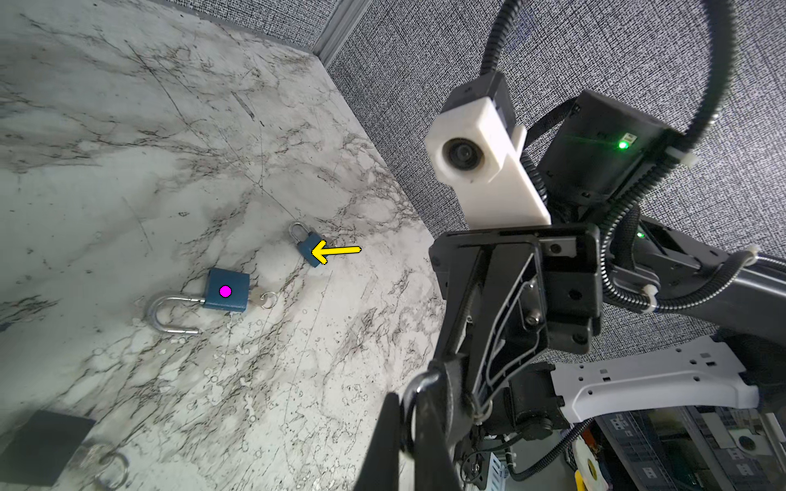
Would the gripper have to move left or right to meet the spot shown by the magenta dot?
Measured against the claw, the spot shown by the magenta dot lies left.
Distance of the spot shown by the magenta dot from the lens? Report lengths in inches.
The spot shown by the magenta dot is at a depth of 10.3 in.
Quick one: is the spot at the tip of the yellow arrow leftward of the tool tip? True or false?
True.
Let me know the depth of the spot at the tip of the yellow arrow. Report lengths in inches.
The spot at the tip of the yellow arrow is at a depth of 14.2 in.
